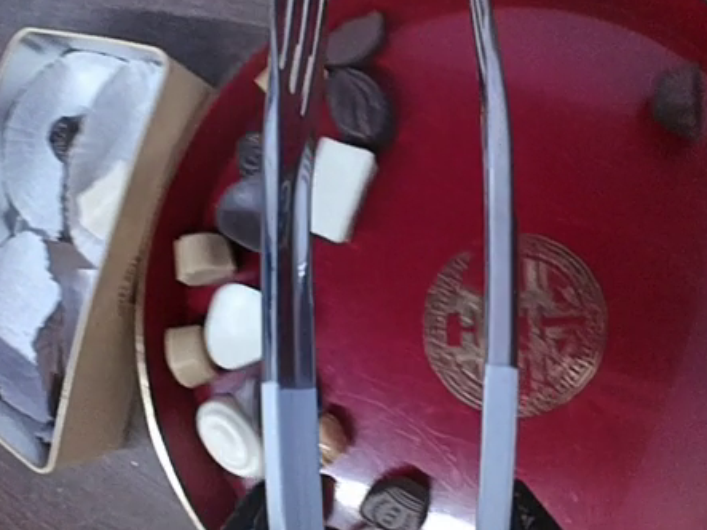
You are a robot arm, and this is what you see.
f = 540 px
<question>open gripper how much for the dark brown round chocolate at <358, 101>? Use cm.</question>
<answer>About 2.3 centimetres.</answer>
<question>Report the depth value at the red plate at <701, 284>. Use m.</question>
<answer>About 0.183 metres.</answer>
